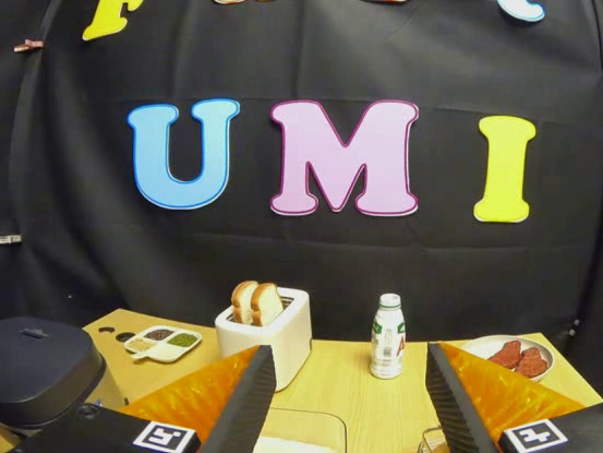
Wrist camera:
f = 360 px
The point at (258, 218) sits 0.900m from the camera.
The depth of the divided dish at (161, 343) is 0.746m.
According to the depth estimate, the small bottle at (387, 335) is 0.628m from the camera.
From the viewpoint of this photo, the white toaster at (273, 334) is 0.584m away.
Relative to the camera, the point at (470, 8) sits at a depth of 0.773m.
